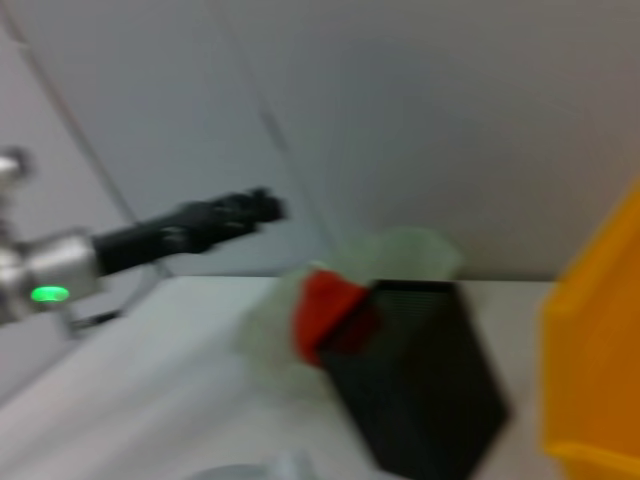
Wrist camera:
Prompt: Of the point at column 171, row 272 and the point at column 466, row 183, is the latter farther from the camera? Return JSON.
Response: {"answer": false}

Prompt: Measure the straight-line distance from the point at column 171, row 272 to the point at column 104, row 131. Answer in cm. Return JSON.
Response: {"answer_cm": 23.4}

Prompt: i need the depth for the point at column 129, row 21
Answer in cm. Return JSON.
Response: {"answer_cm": 64.9}

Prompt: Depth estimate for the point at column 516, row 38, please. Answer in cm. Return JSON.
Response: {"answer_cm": 41.7}

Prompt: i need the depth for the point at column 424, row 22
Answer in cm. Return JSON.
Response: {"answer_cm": 45.3}

